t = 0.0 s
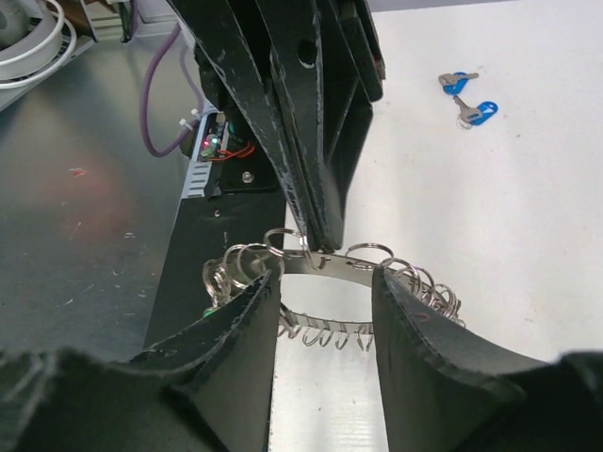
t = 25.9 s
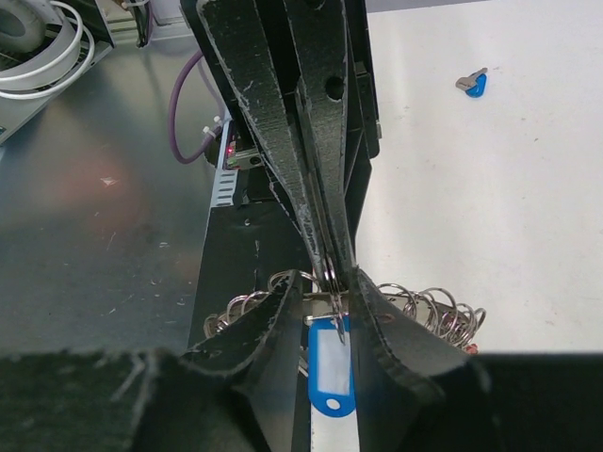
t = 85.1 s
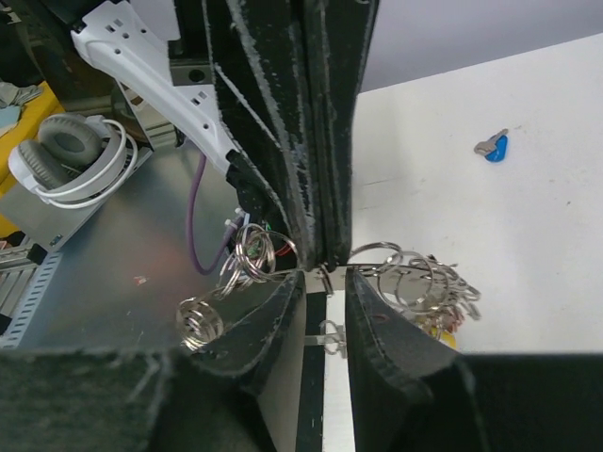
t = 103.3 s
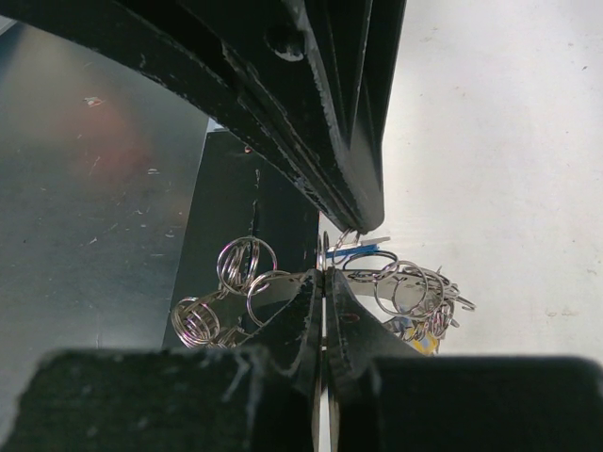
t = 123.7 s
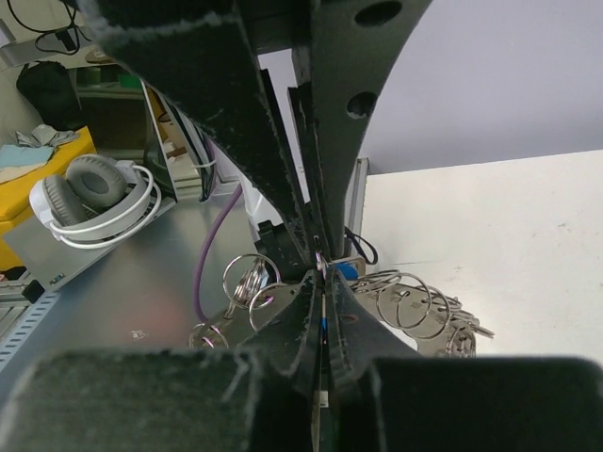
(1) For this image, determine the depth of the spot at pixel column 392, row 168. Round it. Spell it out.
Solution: seventy-six centimetres
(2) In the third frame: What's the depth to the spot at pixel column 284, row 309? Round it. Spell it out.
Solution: ten centimetres
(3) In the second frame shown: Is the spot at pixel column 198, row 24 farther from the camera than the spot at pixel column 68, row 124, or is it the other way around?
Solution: the spot at pixel column 68, row 124
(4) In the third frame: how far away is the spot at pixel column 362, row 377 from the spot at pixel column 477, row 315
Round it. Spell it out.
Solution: thirty-three centimetres
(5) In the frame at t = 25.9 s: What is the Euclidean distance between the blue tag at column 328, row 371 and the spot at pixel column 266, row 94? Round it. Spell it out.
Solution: eleven centimetres
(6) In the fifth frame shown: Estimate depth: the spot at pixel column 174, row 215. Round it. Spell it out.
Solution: seventy-three centimetres
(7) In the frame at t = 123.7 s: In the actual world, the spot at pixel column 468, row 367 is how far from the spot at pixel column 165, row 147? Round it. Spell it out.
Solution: seventy-seven centimetres
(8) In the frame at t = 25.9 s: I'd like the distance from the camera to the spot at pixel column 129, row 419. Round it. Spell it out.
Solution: three centimetres
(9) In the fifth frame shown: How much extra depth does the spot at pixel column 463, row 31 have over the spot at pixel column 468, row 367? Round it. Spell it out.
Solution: fifty-five centimetres
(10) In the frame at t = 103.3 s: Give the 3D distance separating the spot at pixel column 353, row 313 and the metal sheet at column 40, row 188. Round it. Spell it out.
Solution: forty-six centimetres
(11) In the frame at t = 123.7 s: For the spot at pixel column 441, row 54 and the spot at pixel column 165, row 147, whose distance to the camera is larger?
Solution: the spot at pixel column 165, row 147
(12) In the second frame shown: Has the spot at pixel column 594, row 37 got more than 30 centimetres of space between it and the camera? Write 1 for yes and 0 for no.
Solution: 1
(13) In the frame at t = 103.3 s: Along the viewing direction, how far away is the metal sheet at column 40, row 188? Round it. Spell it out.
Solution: forty-five centimetres
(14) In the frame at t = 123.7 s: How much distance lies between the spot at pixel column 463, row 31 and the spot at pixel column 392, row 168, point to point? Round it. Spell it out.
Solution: twenty-six centimetres
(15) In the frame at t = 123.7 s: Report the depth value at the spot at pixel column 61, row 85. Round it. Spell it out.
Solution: two hundred fifty centimetres
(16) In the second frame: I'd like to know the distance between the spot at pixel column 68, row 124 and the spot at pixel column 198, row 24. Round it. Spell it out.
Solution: fifty-seven centimetres
